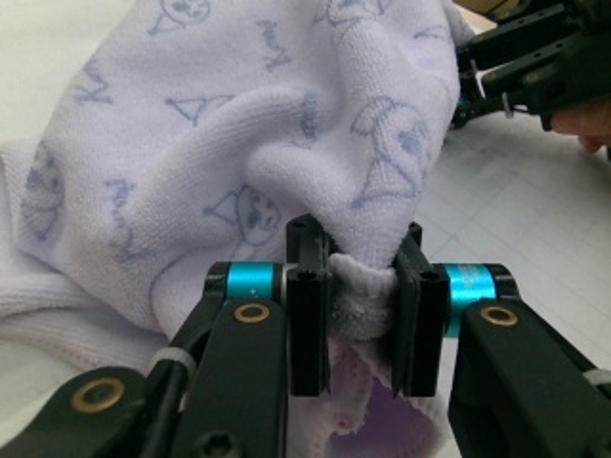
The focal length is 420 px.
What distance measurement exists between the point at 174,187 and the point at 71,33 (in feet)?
0.701

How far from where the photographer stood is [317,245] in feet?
0.286

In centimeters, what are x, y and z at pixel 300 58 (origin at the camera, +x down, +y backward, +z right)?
(-4.9, -12.0, -0.1)

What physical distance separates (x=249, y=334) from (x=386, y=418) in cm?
4.9

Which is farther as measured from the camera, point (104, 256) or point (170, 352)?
point (104, 256)

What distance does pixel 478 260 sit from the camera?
0.614 ft

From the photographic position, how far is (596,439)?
4.6 cm

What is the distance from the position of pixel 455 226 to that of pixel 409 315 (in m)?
0.135

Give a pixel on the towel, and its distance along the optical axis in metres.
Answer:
[220, 144], 0.101 metres

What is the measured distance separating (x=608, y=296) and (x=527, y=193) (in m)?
0.067

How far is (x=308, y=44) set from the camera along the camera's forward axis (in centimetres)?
11.8

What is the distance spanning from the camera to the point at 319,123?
0.104 m

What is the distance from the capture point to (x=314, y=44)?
0.116m

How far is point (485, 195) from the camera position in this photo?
220 millimetres

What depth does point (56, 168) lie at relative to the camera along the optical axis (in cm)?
11.2

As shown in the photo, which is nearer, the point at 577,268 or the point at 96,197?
the point at 96,197

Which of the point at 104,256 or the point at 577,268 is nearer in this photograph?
the point at 104,256

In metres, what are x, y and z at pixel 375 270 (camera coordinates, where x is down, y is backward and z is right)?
(0.009, -0.086, 0.015)
